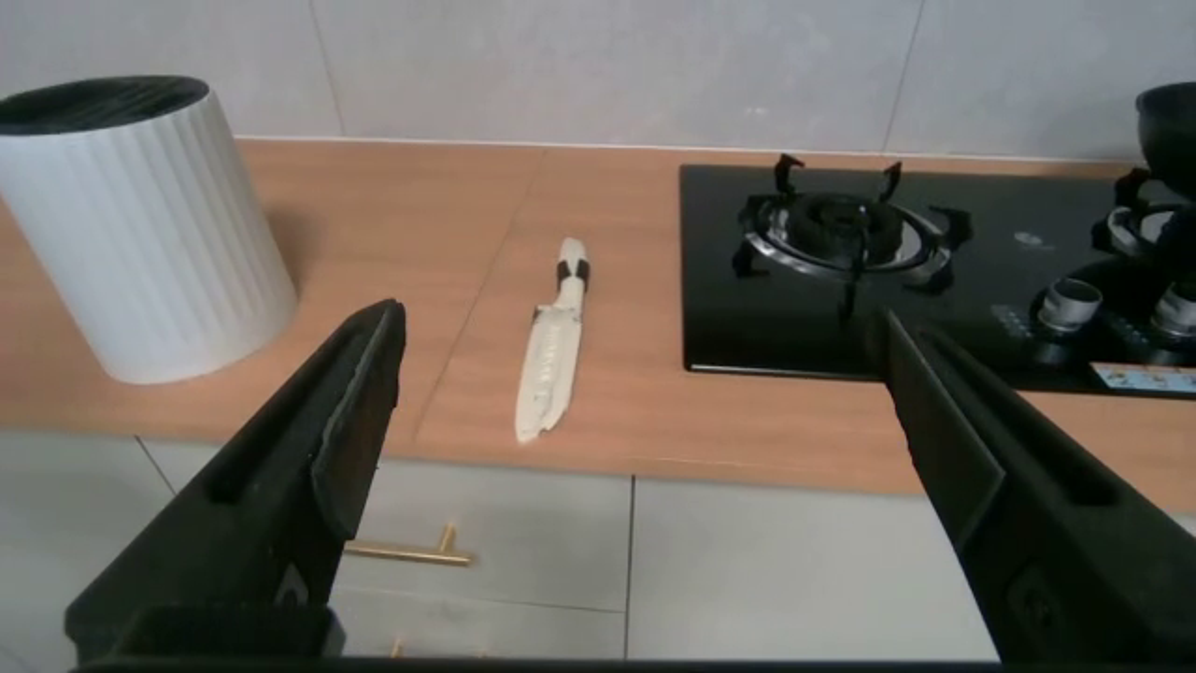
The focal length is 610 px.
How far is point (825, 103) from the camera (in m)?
0.83
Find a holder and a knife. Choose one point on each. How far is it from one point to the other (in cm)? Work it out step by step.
Holder: at (139, 221), depth ~ 41.2 cm
Knife: at (554, 350), depth ~ 44.8 cm
Difference in the image plane ~ 29.4 cm
Depth difference = 44.8 - 41.2 = 3.6 cm
Total distance = sqrt(difference in the image plane**2 + depth difference**2) = sqrt(29.4**2 + 3.6**2) = 29.6 cm
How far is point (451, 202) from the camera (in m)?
0.66
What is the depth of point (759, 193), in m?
0.65
